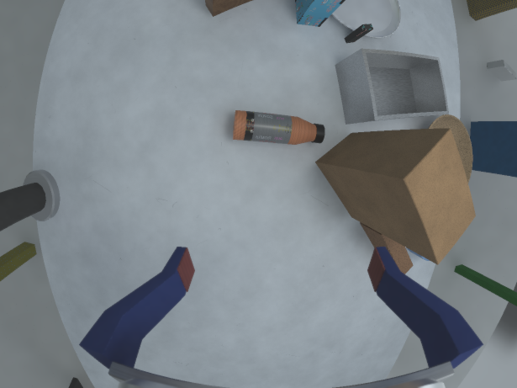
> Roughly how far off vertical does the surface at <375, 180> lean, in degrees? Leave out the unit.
0
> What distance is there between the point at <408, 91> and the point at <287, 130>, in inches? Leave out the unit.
11.1
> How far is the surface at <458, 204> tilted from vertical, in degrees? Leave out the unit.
90
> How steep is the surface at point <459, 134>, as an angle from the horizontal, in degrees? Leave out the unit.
46
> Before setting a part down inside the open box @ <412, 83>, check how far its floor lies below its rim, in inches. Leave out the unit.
3.2
